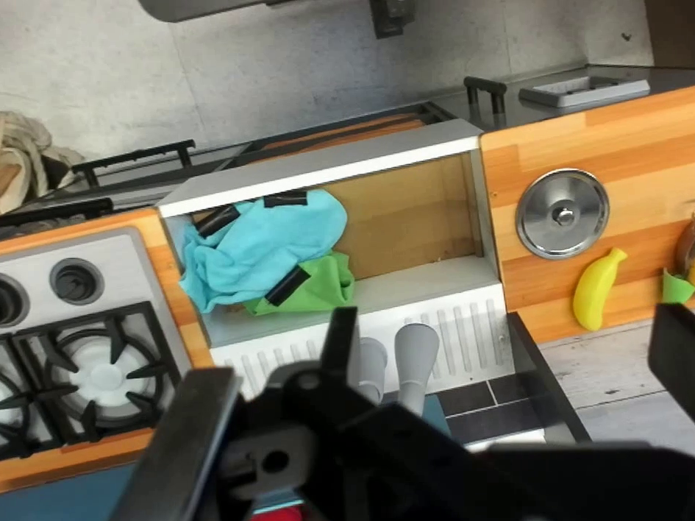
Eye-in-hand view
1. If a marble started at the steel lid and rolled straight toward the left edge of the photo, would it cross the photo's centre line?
yes
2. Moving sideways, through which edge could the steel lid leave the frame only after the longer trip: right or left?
left
